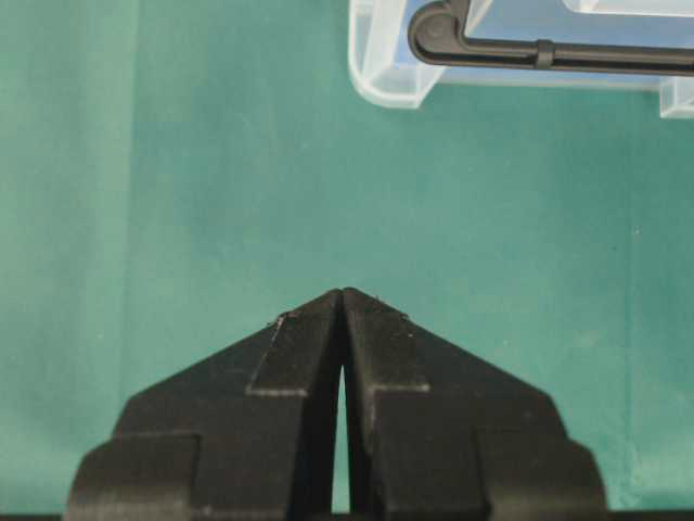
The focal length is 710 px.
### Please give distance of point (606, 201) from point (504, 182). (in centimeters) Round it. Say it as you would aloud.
five centimetres

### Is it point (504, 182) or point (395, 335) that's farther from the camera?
point (504, 182)

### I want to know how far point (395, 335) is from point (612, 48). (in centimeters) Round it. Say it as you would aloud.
eighteen centimetres

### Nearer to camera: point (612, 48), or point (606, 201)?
point (612, 48)

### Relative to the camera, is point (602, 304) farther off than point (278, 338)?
yes

